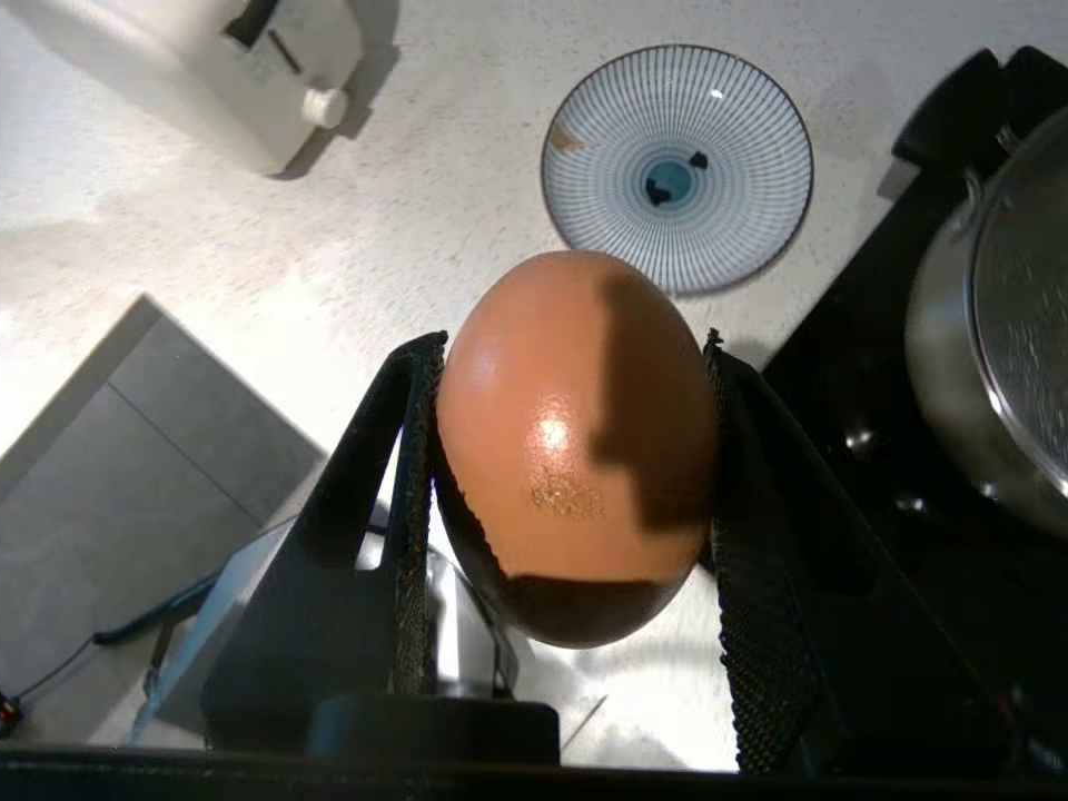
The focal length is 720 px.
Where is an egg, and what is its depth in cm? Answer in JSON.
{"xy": [577, 446], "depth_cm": 8.9}
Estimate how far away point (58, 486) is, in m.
1.41
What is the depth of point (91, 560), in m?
1.39
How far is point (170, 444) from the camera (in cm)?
139.7
